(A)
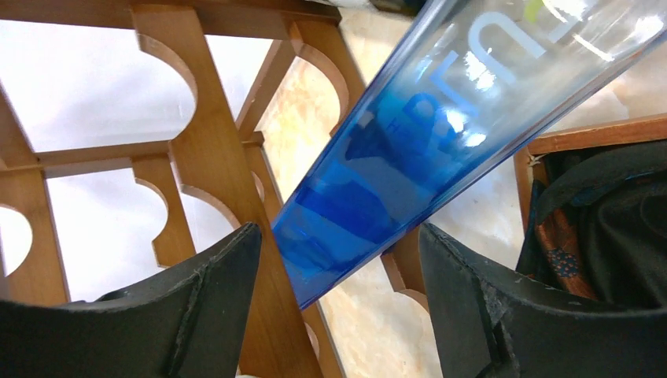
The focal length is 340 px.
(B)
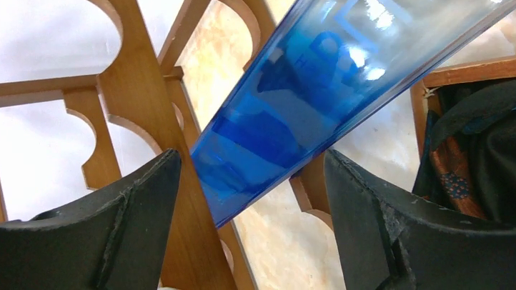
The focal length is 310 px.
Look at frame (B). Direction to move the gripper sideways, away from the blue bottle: left.
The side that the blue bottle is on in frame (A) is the right.
